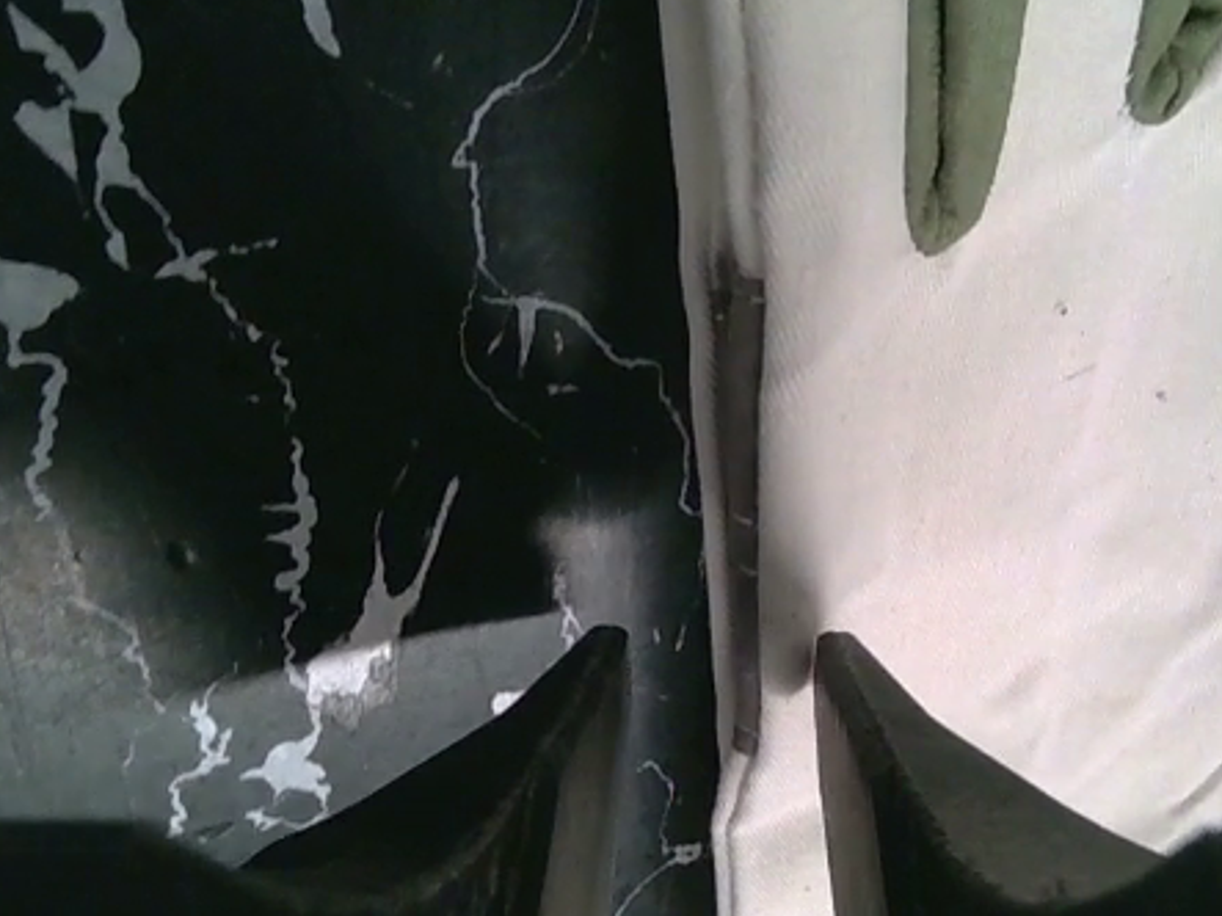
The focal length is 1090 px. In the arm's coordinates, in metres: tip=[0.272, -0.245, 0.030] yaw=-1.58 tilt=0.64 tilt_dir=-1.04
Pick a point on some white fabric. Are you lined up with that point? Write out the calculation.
White fabric: at (1074, 451)
Spot straight below the gripper: (654, 585)
Error right in the picture: about 0.058 m
Error up in the picture: about 0.017 m
Picture right, in the arm's axes = (cos(yaw), sin(yaw)) = (cos(-1.58), sin(-1.58)) = (-0.009, -1.000)
Picture up, in the arm's axes = (-sin(yaw), cos(yaw)) = (1.000, -0.009)
Move = error right * picture right + error up * picture up = 0.058 * (-0.009, -1.000) + 0.017 * (1.000, -0.009) = (0.016, -0.058) m
Target = tip + move = (0.272, -0.245) + (0.016, -0.058) = (0.288, -0.303) m
Length of the move = sqrt(0.016^2 + (-0.058)^2) = 0.060 m
Lined up (within 0.02 m)? 0.060 >= 0.02, so no
